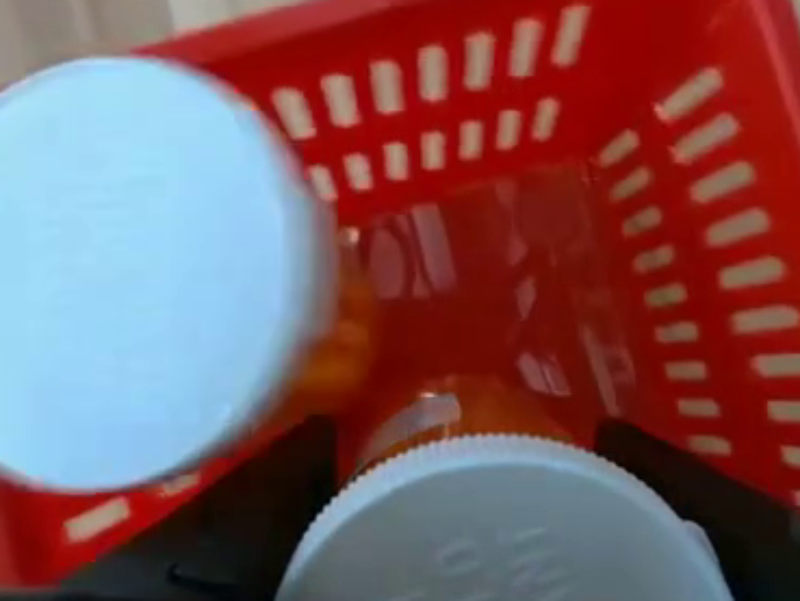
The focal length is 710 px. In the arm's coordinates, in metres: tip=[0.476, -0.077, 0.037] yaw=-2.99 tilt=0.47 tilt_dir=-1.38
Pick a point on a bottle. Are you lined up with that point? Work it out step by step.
Bottle: at (493, 580)
Where the gripper would land: (477, 457)
Error right in the image: about -0.001 m
Error up in the image: about -0.009 m
Image right, in the arm's axes = (cos(yaw), sin(yaw)) = (cos(-2.99), sin(-2.99)) = (-0.989, -0.151)
Image up, in the arm's axes = (-sin(yaw), cos(yaw)) = (0.151, -0.989)
Move = error right * image right + error up * image up = -0.001 * (-0.989, -0.151) + (-0.009) * (0.151, -0.989) = (0.000, 0.009) m
Target = tip + move = (0.476, -0.077) + (0.000, 0.009) = (0.476, -0.068) m
Distance to move = sqrt(0.000^2 + 0.009^2) = 0.009 m
Lined up (within 0.02 m)? 0.009 < 0.02, so yes
